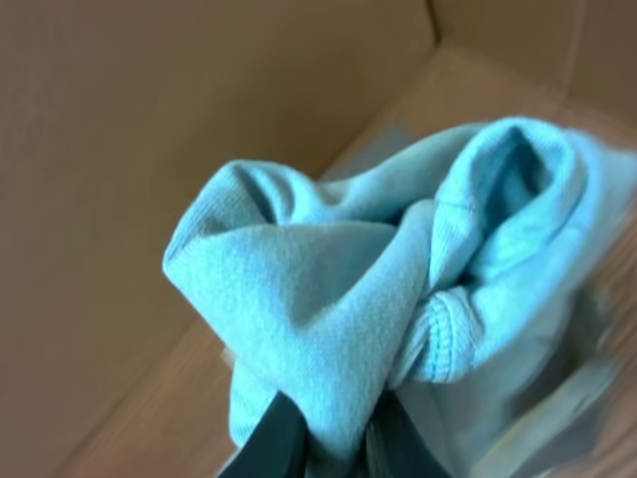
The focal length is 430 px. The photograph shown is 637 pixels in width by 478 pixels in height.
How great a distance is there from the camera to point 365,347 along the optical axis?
0.262 ft

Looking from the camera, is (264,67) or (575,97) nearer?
(264,67)

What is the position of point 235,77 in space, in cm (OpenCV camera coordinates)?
(-7.0, -13.8, 36.9)

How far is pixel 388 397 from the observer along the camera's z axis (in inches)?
3.03

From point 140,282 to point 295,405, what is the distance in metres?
0.405

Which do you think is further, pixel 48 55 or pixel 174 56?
pixel 174 56

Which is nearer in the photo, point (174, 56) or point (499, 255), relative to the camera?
point (499, 255)

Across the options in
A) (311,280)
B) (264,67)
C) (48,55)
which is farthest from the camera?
(264,67)

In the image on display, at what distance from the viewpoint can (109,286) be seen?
0.414 metres

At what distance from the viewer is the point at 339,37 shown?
0.418m

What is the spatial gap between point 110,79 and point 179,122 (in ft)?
0.220

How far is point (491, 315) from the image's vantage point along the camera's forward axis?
3.87 inches

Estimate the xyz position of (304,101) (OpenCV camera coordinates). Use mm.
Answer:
(-14, -140, 440)

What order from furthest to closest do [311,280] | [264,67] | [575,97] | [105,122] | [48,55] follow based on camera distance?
[575,97], [264,67], [105,122], [48,55], [311,280]

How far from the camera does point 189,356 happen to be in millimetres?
525

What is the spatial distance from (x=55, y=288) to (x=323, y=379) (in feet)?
1.229

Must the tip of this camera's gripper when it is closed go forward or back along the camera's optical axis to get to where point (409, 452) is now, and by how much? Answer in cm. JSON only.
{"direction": "back", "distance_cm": 3.6}

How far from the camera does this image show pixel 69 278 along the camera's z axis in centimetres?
37.7

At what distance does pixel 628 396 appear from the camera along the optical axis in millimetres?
327

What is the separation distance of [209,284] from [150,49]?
0.278m

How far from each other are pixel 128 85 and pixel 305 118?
192 mm

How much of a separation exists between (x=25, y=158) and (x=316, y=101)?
0.874 feet

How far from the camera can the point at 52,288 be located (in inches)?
14.63

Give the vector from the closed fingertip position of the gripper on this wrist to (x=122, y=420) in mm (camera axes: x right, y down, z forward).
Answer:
(-246, 190, 446)

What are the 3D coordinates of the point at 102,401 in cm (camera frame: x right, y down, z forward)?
(-25.3, 19.1, 51.4)

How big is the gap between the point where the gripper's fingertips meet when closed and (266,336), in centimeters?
2.4

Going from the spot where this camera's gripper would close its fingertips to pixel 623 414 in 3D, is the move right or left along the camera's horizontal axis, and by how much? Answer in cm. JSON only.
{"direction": "right", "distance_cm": 23.5}
